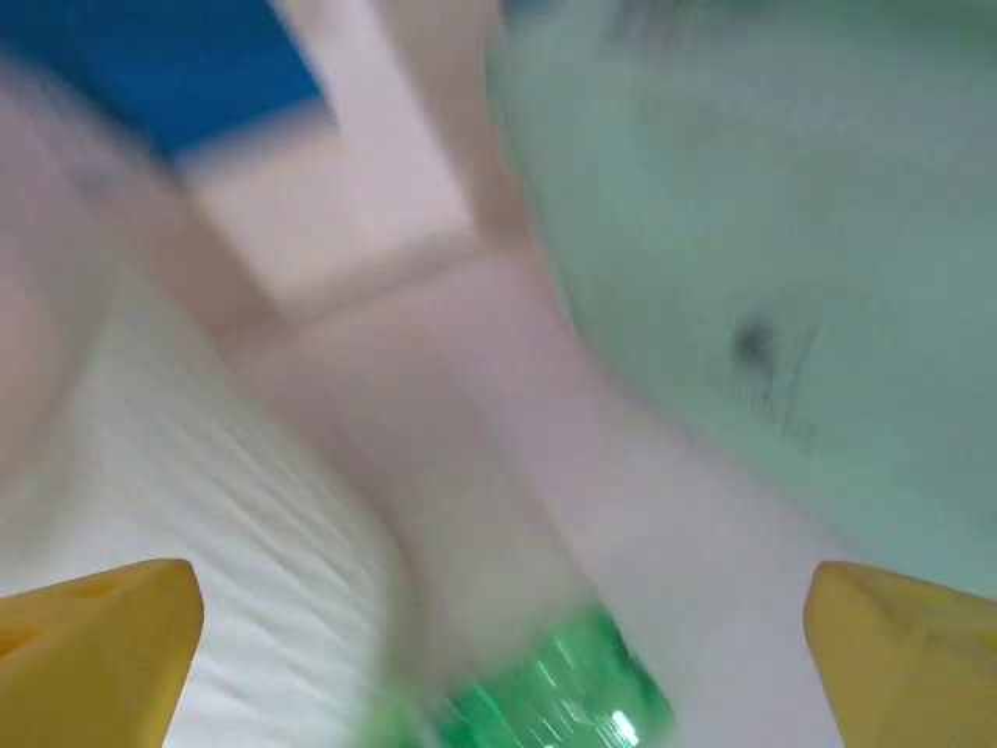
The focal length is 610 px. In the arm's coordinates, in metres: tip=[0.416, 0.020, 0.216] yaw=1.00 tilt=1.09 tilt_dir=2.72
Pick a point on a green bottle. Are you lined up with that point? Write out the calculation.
Green bottle: at (577, 692)
Spot straight below the gripper: (632, 715)
Gap right in the picture ≈ -0.021 m
Gap up in the picture ≈ 0.008 m
Picture right, in the arm's axes = (cos(yaw), sin(yaw)) = (cos(1.00), sin(1.00)) = (0.540, 0.841)
Picture up, in the arm's axes = (-sin(yaw), cos(yaw)) = (-0.841, 0.540)
Move = gap right × picture right + gap up × picture up = -0.021 × (0.540, 0.841) + 0.008 × (-0.841, 0.540) = (-0.018, -0.013) m
Goal = tip + move = (0.416, 0.020) + (-0.018, -0.013) = (0.398, 0.007) m
Length of the move = √((-0.018)² + (-0.013)²) = 0.022 m
Lined up (within 0.02 m)? 0.022 ≥ 0.02, so no
